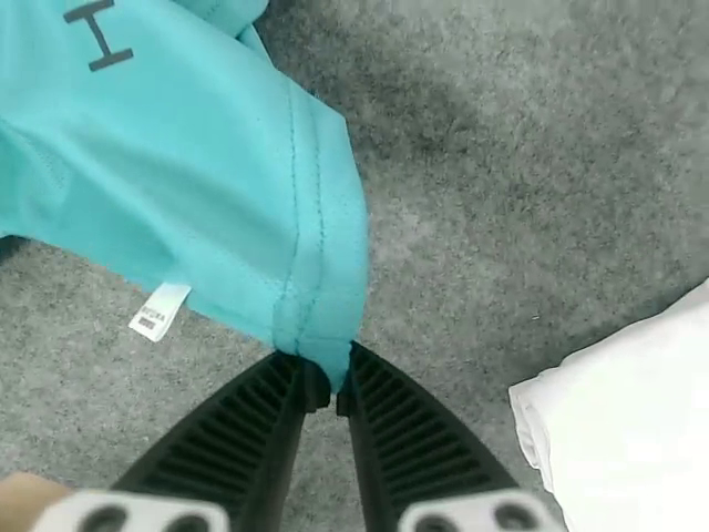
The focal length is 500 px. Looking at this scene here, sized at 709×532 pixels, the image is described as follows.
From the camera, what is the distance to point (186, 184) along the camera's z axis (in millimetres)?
140

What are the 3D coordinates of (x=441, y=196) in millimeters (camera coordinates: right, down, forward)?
(39, -35, 253)

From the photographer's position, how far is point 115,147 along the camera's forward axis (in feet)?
0.468

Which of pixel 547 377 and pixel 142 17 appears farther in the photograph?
pixel 547 377

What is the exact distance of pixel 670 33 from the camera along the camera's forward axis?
24.9cm

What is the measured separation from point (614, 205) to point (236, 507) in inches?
9.84

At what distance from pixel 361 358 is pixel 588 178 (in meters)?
0.191

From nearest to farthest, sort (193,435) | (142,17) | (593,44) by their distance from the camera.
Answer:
1. (193,435)
2. (142,17)
3. (593,44)

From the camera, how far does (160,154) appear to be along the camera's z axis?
14.1 centimetres

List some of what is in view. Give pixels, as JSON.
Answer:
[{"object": "small white label", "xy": [157, 310]}, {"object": "teal shirt", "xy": [222, 178]}]

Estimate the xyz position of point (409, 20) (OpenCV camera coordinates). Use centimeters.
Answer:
(2.1, -11.5, 23.5)

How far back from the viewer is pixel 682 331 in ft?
0.852

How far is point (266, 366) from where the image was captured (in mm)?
117

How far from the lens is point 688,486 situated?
0.908ft

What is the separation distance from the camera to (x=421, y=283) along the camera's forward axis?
0.261 m

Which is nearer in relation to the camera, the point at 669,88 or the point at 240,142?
the point at 240,142

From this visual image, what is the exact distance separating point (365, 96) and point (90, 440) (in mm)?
222

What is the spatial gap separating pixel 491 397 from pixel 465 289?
0.065 meters
